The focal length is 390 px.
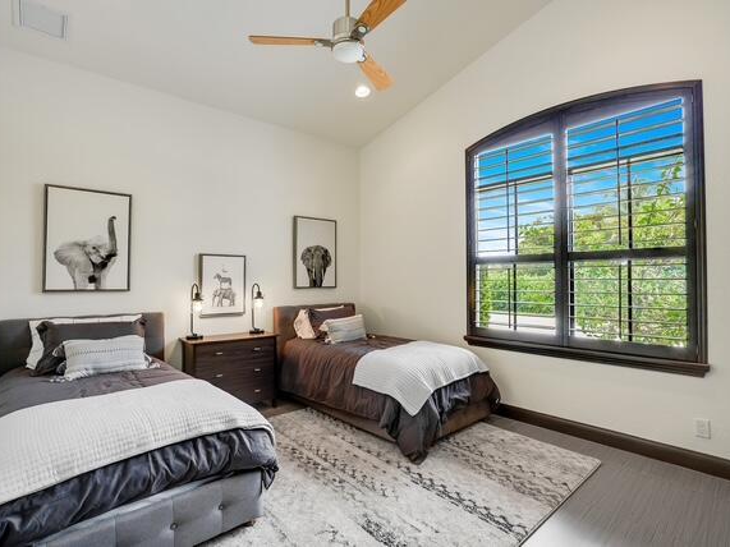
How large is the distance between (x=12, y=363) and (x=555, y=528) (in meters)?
3.87

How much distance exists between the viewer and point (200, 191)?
4035 millimetres

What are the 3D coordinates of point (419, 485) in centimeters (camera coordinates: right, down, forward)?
(35, 135, 248)

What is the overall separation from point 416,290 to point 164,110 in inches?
127

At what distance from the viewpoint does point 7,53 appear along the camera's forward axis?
3112mm

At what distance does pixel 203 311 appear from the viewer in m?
4.03

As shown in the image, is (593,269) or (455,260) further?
(455,260)

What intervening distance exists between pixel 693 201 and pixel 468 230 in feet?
5.98

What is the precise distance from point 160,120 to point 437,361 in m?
3.45

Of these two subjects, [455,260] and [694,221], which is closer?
[694,221]

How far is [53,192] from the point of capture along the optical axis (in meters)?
3.24

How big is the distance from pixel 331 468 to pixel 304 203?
316cm

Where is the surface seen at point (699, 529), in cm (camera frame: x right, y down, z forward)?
(176, 134, 199)

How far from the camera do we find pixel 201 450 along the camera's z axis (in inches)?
73.9

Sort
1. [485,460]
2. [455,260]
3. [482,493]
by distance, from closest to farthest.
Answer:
[482,493]
[485,460]
[455,260]

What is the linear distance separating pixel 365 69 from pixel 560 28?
1907 millimetres

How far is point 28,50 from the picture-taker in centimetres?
316

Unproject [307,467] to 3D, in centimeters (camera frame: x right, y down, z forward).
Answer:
(-40, 135, 272)

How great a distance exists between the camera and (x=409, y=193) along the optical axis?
470 centimetres

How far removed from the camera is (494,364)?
12.4ft

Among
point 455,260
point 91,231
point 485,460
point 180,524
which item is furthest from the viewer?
point 455,260

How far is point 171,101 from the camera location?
153 inches

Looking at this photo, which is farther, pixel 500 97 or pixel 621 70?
pixel 500 97
